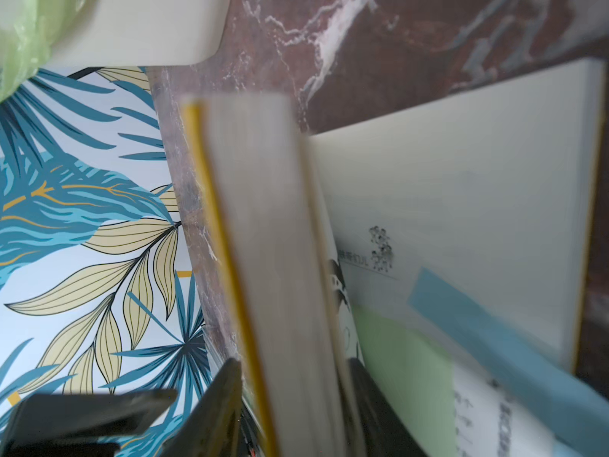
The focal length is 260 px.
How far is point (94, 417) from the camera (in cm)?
13.0
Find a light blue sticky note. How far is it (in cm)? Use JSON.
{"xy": [576, 413], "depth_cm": 7.1}
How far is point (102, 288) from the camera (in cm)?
57.5
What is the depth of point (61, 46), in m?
0.15
